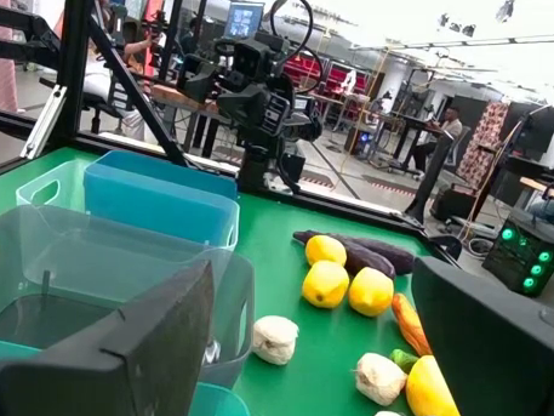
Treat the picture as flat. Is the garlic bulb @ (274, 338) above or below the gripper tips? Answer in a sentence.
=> In the picture, the garlic bulb @ (274, 338) is below the gripper tips.
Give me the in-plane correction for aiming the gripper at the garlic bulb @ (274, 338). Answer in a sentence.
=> Shift it 1 cm left and 17 cm down.
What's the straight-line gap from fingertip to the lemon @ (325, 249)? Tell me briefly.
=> 44 cm, roughly.
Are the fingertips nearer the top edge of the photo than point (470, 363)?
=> Yes.
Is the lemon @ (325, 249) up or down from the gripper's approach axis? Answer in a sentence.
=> The gripper should go down.
